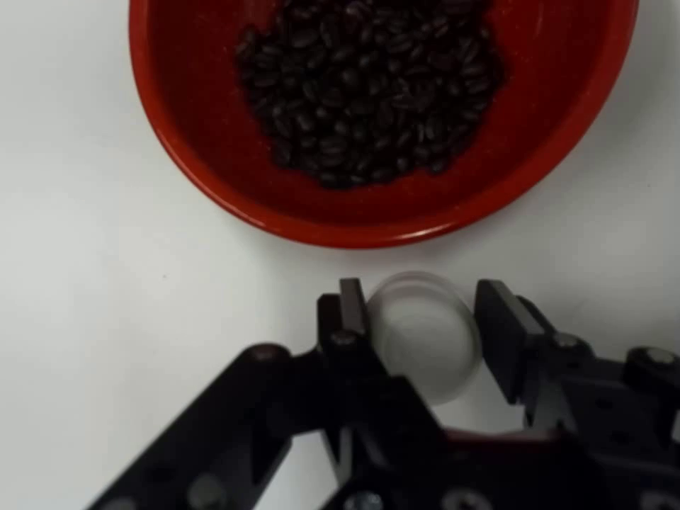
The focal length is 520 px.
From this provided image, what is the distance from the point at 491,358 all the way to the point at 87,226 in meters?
0.187

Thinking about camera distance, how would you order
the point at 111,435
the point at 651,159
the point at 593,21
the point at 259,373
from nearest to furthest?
the point at 259,373, the point at 593,21, the point at 651,159, the point at 111,435

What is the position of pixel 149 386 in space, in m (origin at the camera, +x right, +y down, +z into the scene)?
(-0.085, 0.059, 0.229)

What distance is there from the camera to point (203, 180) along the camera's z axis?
172 millimetres

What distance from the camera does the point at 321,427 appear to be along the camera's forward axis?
122mm

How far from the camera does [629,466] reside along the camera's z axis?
3.18 inches

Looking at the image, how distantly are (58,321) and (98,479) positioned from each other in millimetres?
74

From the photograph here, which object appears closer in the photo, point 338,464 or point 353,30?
point 338,464

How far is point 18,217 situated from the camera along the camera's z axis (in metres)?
0.244

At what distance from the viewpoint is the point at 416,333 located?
5.93 inches

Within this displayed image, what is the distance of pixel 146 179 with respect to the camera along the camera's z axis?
0.235m

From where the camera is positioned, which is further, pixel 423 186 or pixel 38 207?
pixel 38 207

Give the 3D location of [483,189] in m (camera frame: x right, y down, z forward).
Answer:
(0.044, -0.020, 0.161)

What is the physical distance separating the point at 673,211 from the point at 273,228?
150 millimetres

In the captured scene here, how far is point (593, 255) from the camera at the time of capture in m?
0.203

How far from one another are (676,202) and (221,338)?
0.188 meters

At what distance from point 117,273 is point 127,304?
15 millimetres

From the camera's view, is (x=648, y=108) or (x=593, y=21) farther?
(x=648, y=108)

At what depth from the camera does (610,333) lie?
0.201 metres

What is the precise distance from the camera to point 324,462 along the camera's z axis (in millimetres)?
216

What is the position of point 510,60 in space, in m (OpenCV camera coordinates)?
(0.066, -0.076, 0.205)

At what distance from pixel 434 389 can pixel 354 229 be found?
54 mm

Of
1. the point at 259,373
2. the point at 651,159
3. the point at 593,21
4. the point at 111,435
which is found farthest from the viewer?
the point at 111,435
